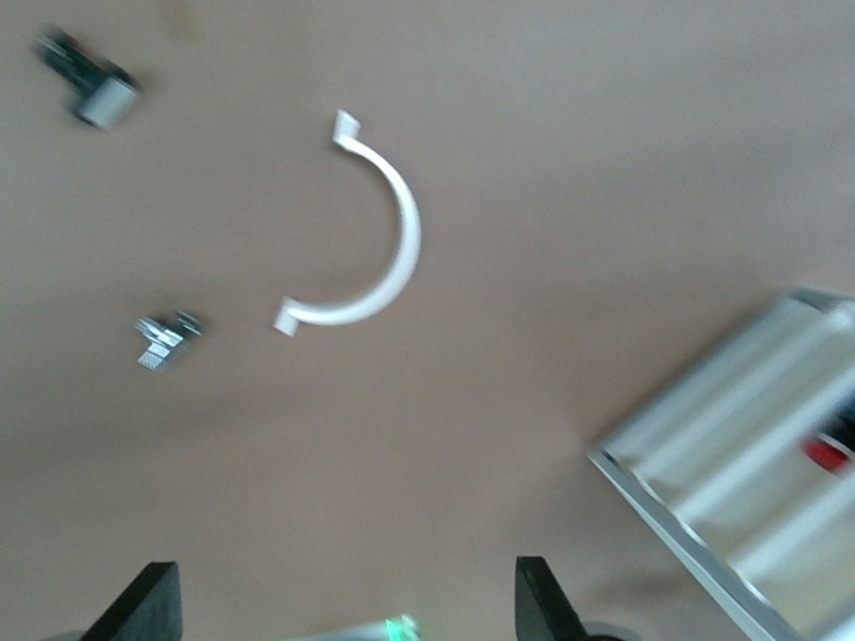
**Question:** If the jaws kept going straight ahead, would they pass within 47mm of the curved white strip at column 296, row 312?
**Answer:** No.

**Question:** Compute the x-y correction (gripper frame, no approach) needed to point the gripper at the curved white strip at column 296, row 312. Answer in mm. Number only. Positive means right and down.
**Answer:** [-73, -71]

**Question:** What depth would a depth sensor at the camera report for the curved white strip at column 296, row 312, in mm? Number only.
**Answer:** 519

